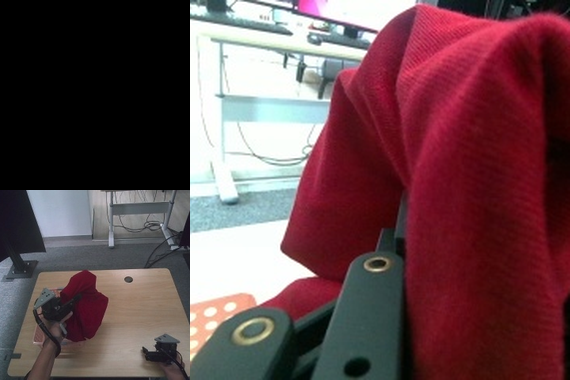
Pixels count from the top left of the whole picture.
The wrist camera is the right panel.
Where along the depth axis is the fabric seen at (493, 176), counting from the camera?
~1.9 in.
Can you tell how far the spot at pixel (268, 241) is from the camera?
~20.5 in.
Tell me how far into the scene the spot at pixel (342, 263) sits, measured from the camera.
~6.0 in.
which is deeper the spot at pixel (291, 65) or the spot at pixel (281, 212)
The spot at pixel (291, 65).
